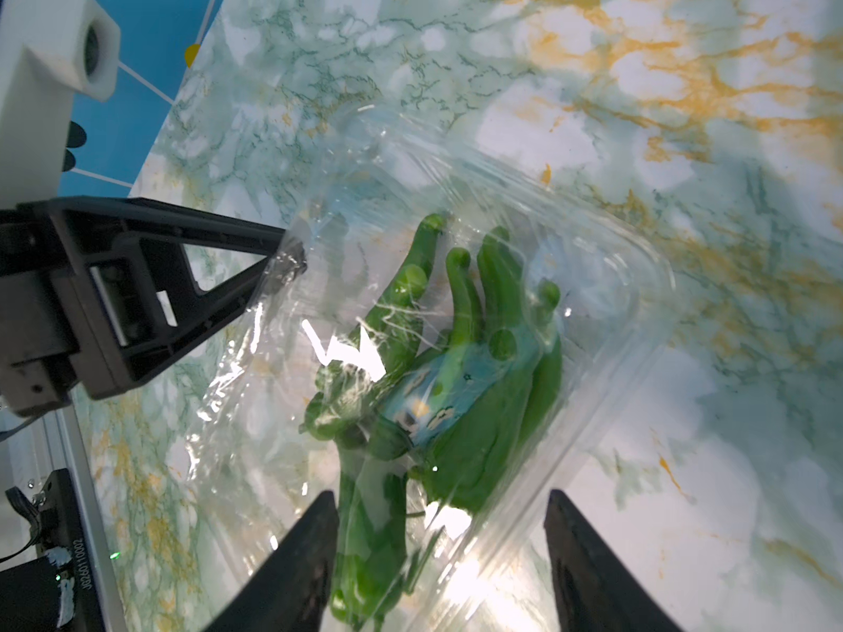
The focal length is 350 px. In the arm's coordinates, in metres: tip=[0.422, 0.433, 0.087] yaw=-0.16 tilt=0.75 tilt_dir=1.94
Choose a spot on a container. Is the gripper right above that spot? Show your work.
Container: at (539, 266)
Where the gripper would land: (500, 454)
Offset right in the picture ≈ 0.021 m
Offset up in the picture ≈ 0.079 m
Picture right, in the arm's axes = (cos(yaw), sin(yaw)) = (cos(-0.16), sin(-0.16)) = (0.987, -0.159)
Picture up, in the arm's axes = (-sin(yaw), cos(yaw)) = (0.159, 0.987)
Move = offset right × picture right + offset up × picture up = 0.021 × (0.987, -0.159) + 0.079 × (0.159, 0.987) = (0.033, 0.075) m
Goal = tip + move = (0.422, 0.433) + (0.033, 0.075) = (0.455, 0.508) m
Distance to move = √(0.033² + 0.075²) = 0.082 m
Lined up (within 0.02 m)? 0.082 ≥ 0.02, so no
